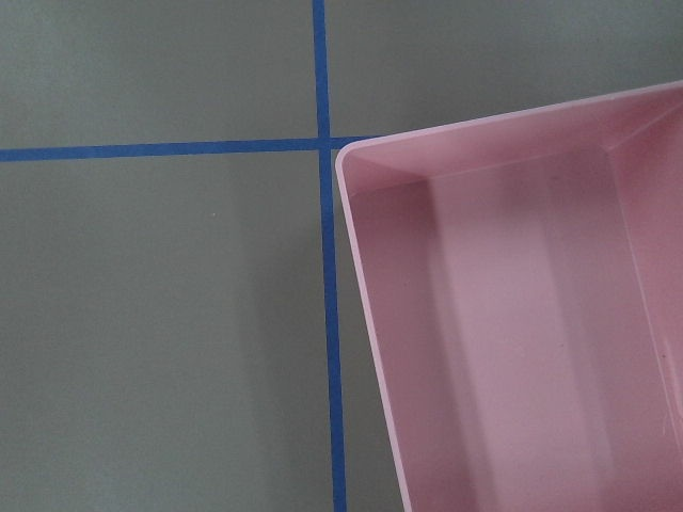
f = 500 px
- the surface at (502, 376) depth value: 0.391 metres
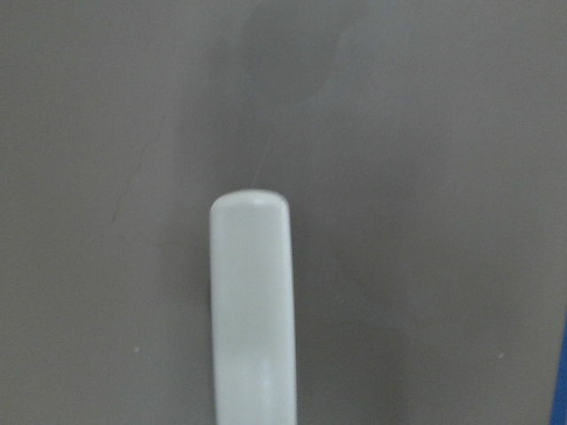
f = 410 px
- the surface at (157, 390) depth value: 0.246 metres
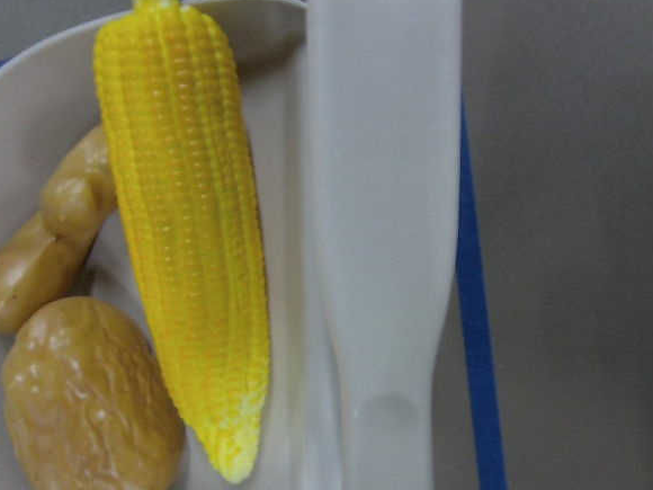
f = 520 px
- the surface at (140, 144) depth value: 0.183 metres
